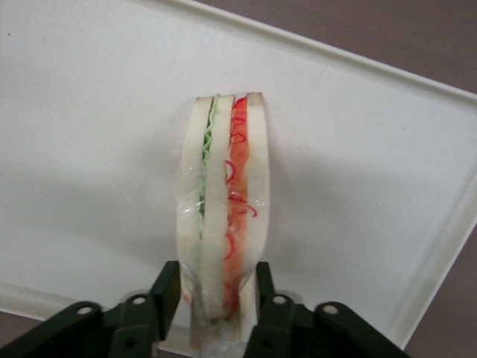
Distance and direction, both horizontal and vertical, from the gripper's aim to the tray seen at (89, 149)?
4 inches left / 3 inches up

Figure out if the end effector must move up or down in its own image frame to point at the sandwich.
Up

How far does the camera sit from the tray?
8 inches

